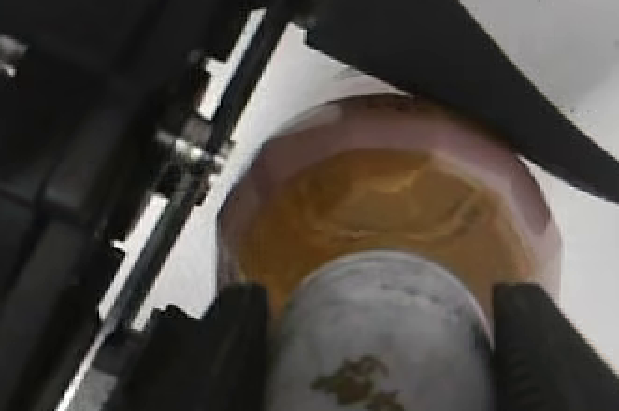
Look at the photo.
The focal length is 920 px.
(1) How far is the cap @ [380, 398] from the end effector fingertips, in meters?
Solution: 0.016
